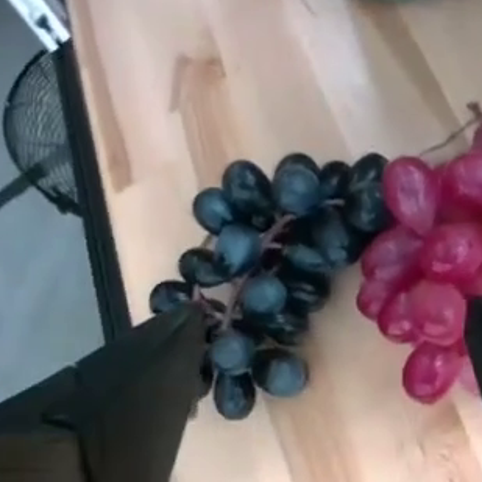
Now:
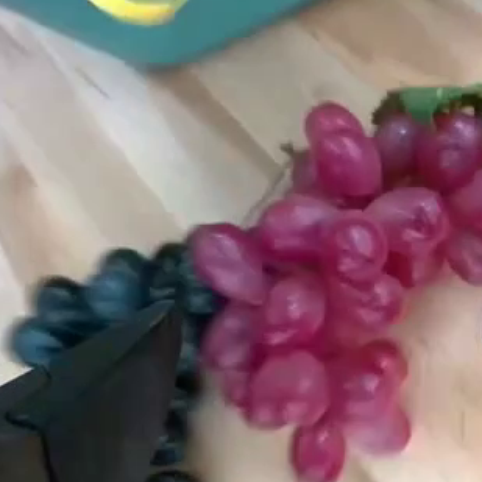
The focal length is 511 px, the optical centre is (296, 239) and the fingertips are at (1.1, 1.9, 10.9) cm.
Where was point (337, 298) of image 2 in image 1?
out of view
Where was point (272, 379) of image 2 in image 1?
[420, 300]
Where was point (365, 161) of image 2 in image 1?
out of view
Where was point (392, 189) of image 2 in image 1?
out of view
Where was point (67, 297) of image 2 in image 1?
[253, 181]
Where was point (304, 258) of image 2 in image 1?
[480, 209]
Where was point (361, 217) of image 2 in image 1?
out of view
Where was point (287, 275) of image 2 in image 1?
[455, 219]
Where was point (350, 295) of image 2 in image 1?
out of view
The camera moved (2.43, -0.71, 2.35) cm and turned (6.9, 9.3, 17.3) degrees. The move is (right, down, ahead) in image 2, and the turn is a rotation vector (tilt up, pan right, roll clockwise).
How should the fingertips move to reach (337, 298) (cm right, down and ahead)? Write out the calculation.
Same point in image 1: out of view, so can't triangulate
Depth ≈ 13.0 cm
Right of the camera = (x - centre x) * depth / focal length = (337 - 296) * 13.0 / 511 = 1.0 cm
Down from the camera = (y - centre y) * depth / focal length = (298 - 239) * 13.0 / 511 = 1.5 cm
From the fingertips = (right, down, depth) - fingertips = (1.0, 1.5, 13.0) - (1.1, 1.9, 10.9) = (-0.1, -0.4, 2.1) cm
Between the fingers? no
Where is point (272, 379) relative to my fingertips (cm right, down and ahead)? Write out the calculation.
Same point in image 1: (420, 300)
Lens distortion: small
Corrected for the turn = (420, 300) rotated by (-6.9, -9.3, -17.3) degrees = (359, 333)
Disparity in x = 359 - 272 = 87 px
Pixels from centre = 359 - 296 = 63 px
Depth = (focal length * move right - pixels from centre * move ahead) / disparity = (511 * 2.43 - 63 * 2.35) / 87 = (1241.73 - 148.05) / 87 = 1093.68 / 87 = 12.6 cm
Right of the camera = (x - centre x) * depth / focal length = (272 - 296) * 12.6 / 511 = -0.6 cm
Down from the camera = (y - centre y) * depth / focal length = (379 - 239) * 12.6 / 511 = 3.5 cm
From the fingertips = (right, down, depth) - fingertips = (-0.6, 3.5, 12.6) - (1.1, 1.9, 10.9) = (-1.7, 1.6, 1.7) cm
Between the fingers? no
